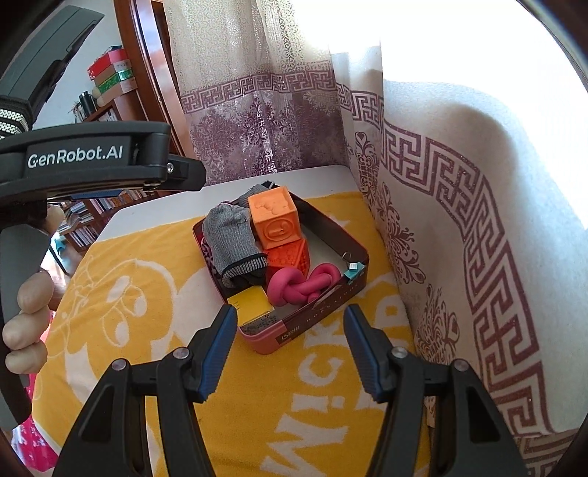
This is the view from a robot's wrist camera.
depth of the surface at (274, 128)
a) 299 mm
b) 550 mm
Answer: b
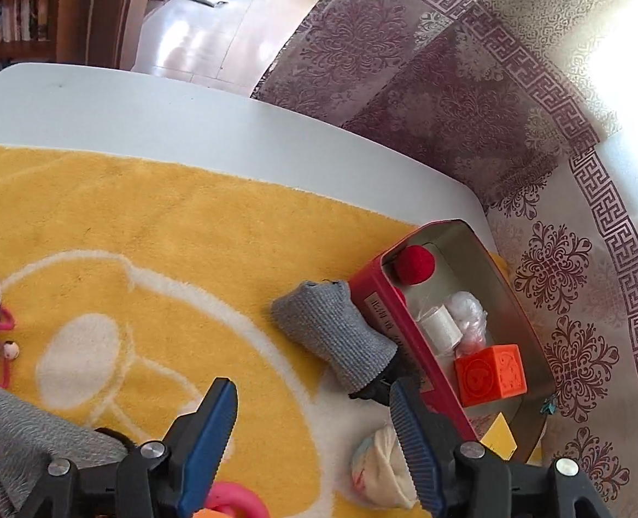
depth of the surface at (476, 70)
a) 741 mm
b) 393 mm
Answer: b
